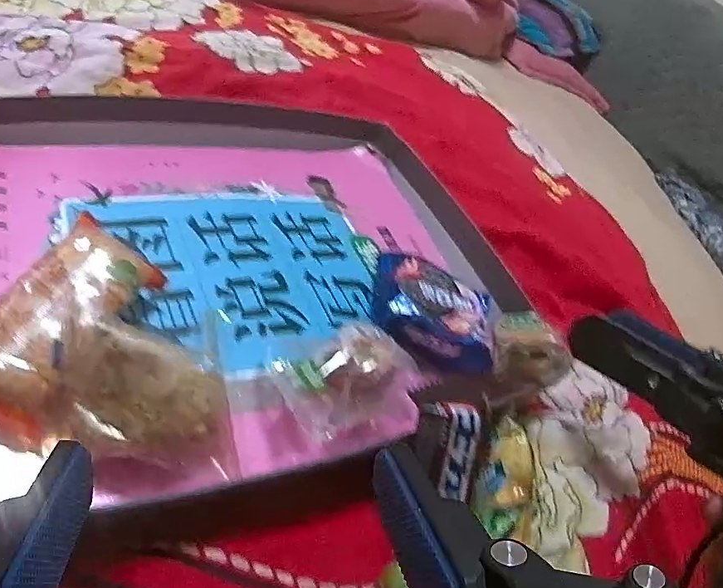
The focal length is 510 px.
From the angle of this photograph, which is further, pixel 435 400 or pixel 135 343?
pixel 435 400

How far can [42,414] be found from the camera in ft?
0.447

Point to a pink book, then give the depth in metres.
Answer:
(166, 180), 0.268 metres

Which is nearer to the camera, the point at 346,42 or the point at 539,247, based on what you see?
the point at 539,247

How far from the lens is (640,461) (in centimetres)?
28.9

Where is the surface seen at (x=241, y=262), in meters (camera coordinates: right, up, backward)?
(-0.059, 0.016, -0.250)

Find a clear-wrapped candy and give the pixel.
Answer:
(344,367)

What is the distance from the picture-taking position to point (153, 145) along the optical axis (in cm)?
28.2

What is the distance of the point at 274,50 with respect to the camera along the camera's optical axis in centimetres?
43.8

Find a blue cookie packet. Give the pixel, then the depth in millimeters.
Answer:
[432,305], 260 millimeters

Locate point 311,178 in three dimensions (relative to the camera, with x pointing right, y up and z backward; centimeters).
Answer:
(-3.1, 7.6, -33.3)

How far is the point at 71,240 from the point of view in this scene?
17.7 cm

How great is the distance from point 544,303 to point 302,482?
26.1 cm

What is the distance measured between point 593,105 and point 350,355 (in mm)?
1578

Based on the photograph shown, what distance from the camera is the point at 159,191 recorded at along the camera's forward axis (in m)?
0.260

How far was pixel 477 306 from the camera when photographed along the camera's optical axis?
10.87 inches

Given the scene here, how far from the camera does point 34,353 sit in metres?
0.140

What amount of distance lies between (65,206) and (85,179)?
0.025m

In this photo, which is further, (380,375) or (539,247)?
(539,247)

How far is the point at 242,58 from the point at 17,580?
1.342 ft
